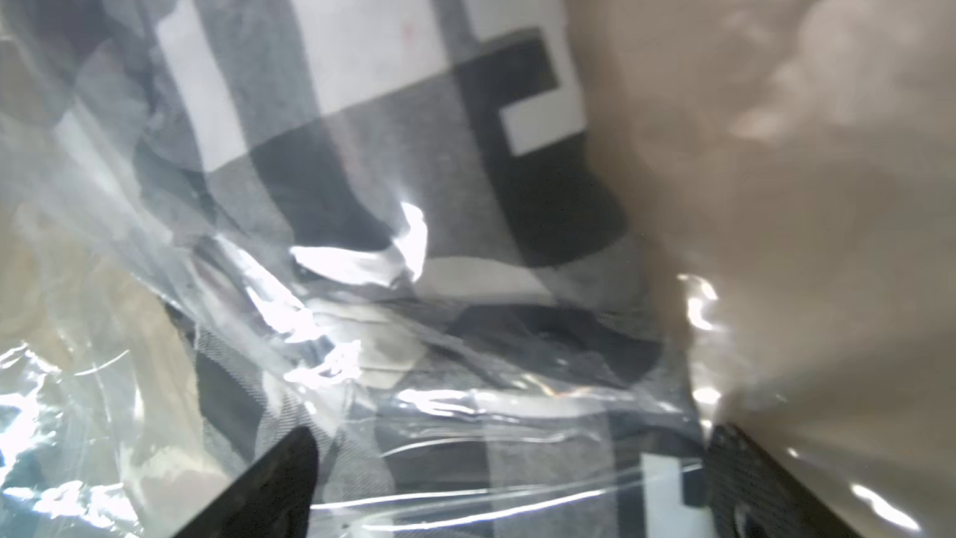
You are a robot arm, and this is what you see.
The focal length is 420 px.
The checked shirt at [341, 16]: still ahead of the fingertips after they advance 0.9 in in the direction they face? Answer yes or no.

no

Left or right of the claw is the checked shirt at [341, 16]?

It's left for the checked shirt at [341, 16].

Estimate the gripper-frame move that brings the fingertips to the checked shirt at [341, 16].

You'd move 1.1 in left, 3.4 in up and 0.4 in forward.

